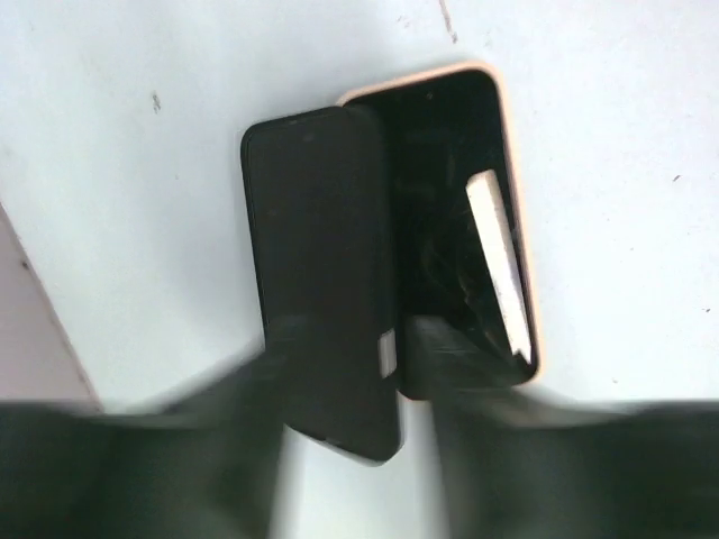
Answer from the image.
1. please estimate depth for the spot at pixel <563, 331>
Approximately 210 mm.
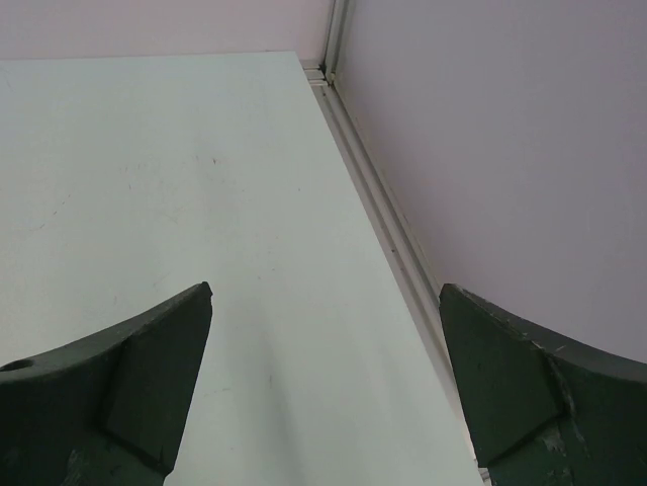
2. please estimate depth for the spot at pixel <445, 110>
Approximately 465 mm.
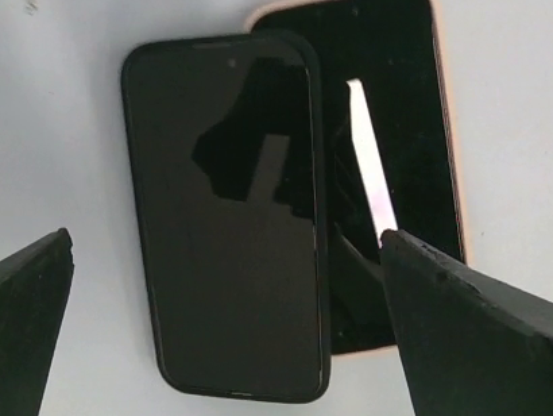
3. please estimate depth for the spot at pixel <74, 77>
Approximately 201 mm.
